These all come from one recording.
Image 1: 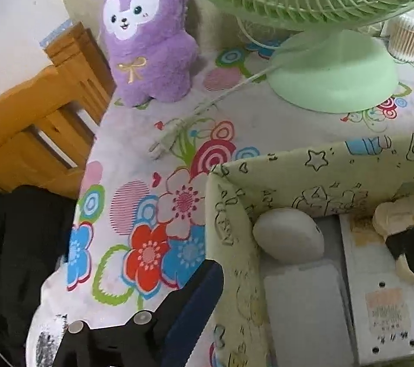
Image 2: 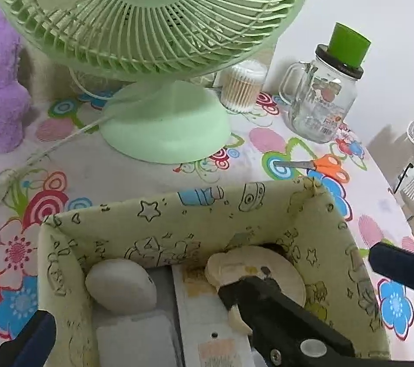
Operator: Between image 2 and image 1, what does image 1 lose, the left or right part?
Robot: right
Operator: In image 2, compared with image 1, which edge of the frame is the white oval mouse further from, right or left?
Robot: right
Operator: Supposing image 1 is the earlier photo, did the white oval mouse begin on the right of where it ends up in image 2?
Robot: yes
